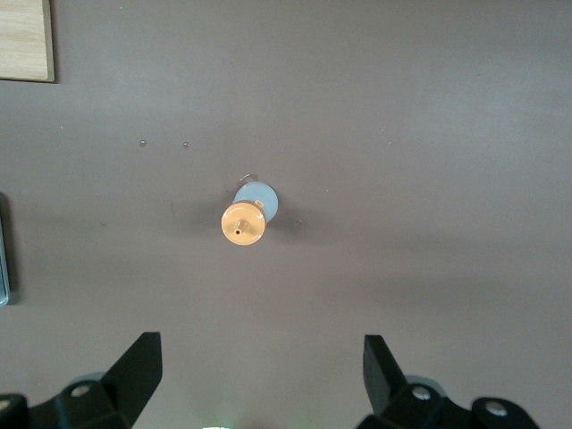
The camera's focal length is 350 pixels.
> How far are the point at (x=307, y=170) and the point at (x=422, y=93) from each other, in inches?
About 8 inches
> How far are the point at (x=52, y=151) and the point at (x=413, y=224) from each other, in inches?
About 24 inches
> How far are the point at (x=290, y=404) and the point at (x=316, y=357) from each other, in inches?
About 4 inches
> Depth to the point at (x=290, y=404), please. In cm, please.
About 65 centimeters
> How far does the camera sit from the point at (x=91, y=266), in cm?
About 60 centimeters
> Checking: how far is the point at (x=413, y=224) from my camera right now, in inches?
About 23 inches
